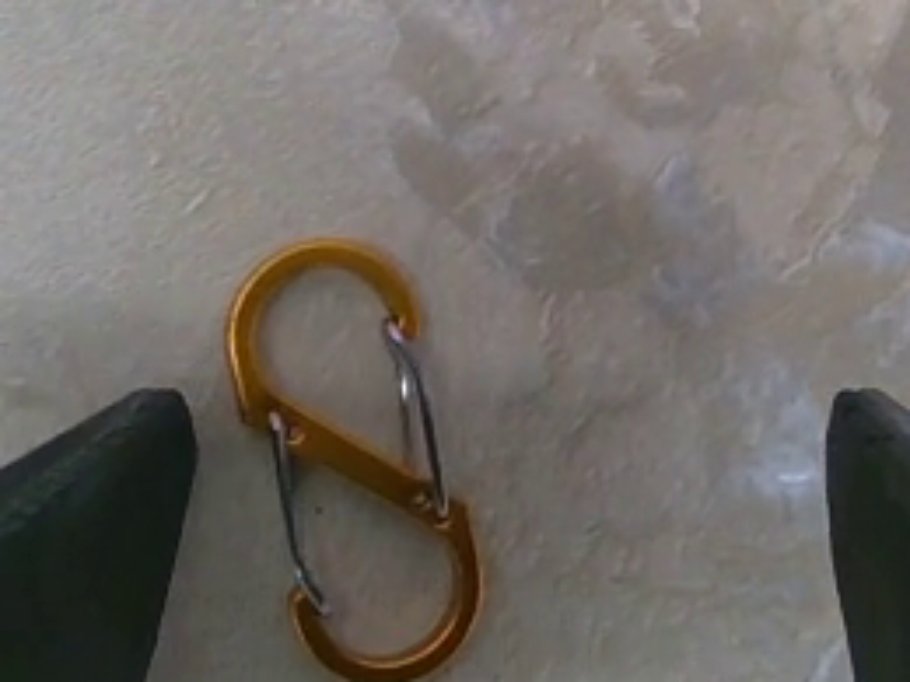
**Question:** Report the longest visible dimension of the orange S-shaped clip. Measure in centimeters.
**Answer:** 5.1

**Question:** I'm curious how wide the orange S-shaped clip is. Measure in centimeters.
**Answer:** 1.9

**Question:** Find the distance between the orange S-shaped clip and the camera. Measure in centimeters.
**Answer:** 15.7

